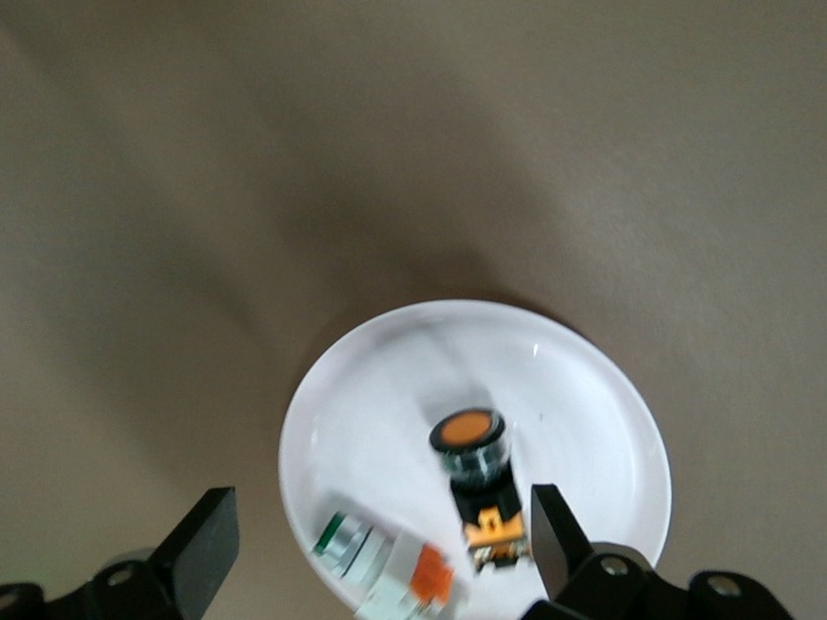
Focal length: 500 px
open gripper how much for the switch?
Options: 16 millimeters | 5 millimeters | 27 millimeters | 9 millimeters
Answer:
27 millimeters
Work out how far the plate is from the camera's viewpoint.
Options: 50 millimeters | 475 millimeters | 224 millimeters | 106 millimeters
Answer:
224 millimeters
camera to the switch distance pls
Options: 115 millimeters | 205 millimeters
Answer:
205 millimeters
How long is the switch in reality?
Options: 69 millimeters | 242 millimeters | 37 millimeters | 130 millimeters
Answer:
69 millimeters
